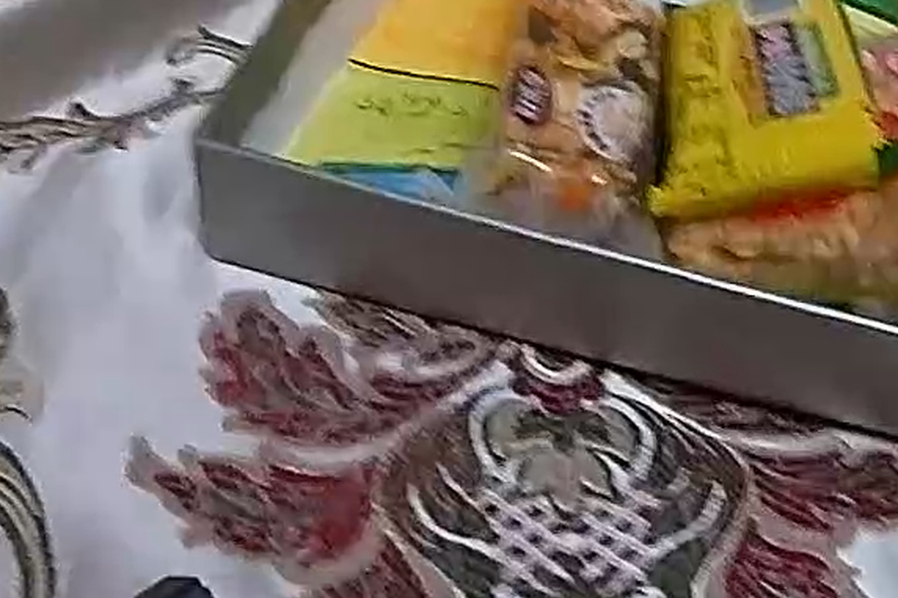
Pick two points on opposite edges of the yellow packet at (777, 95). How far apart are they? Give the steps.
Actual span ≈ 5.0 cm
Opposite edges: (667, 117), (864, 78)
Span in the image = √((864 - 667)² + (117 - 78)²) = 201 px
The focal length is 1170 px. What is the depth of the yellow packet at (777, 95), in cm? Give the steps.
Distance = focal length × actual span / span in the image = 1170 × 5.0 / 201 = 29.1 cm
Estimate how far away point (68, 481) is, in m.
0.217
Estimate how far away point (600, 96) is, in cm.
27.1
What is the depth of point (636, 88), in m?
0.281
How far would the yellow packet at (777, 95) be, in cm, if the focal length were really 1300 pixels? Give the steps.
Distance = focal length × actual span / span in the image = 1300 × 5.0 / 201 = 32.3 cm
